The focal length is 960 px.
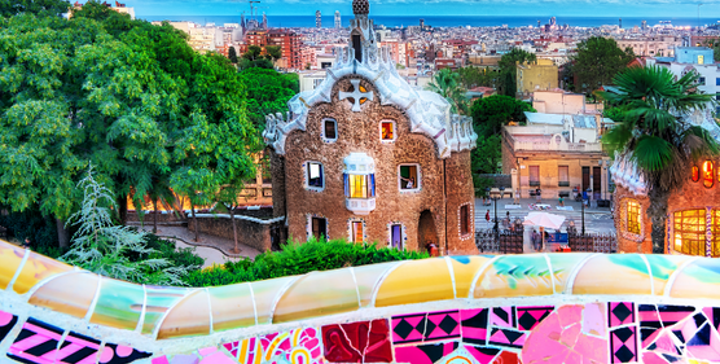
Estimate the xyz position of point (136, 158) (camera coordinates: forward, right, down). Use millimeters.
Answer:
(20181, -4650, -485)

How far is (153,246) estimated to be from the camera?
68.3 ft

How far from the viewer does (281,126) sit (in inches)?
849

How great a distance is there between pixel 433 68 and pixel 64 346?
5209 centimetres

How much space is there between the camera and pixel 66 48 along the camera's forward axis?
19.9m

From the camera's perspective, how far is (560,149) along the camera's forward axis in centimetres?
3587

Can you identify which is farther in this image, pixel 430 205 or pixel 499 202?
pixel 499 202

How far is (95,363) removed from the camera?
4134mm

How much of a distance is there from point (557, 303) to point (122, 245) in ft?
32.4

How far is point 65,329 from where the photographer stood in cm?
412

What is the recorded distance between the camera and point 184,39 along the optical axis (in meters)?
22.6

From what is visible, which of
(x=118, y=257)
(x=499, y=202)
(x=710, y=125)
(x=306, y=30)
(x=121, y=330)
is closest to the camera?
(x=121, y=330)

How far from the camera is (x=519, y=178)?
36.4 m

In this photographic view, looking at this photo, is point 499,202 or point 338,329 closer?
point 338,329

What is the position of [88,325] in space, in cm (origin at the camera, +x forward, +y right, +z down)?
(413, -116, 61)

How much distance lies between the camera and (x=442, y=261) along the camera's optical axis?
433 cm

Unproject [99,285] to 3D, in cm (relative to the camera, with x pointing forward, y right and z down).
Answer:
(422, -114, 45)

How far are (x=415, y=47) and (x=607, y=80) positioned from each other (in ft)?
38.1

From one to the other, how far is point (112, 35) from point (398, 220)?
25.3 ft

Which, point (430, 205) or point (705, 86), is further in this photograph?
point (705, 86)

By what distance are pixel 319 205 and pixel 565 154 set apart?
54.8 ft

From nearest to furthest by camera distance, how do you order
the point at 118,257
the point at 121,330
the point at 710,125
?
the point at 121,330 → the point at 118,257 → the point at 710,125

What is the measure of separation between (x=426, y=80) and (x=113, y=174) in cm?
2722
